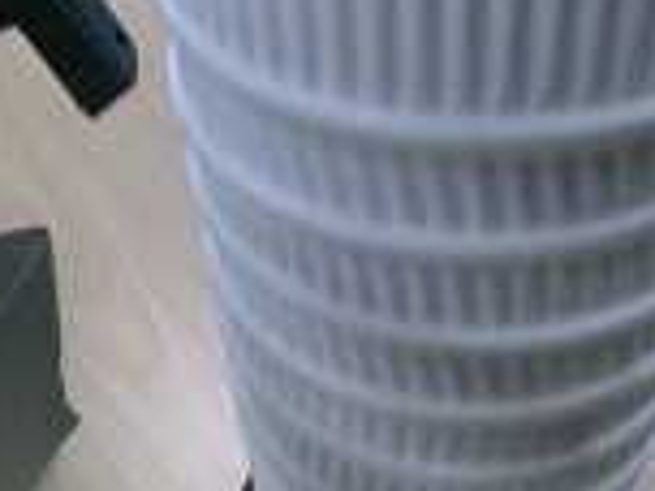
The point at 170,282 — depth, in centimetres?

43.3 centimeters

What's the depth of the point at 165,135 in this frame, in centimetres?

50.4 centimeters

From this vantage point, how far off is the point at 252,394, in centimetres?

13.8 centimeters

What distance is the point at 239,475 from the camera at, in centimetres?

36.3 centimeters

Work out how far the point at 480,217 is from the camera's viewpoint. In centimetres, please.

9.2 centimeters

